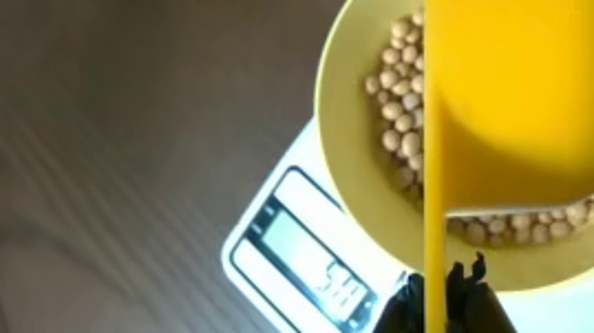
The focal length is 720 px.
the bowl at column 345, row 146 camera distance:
249 mm.
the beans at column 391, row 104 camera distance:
257 mm.
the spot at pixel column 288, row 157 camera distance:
318 mm.
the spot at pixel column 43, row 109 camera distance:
409 mm.
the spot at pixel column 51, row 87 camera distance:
407 mm.
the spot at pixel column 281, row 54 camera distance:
345 mm.
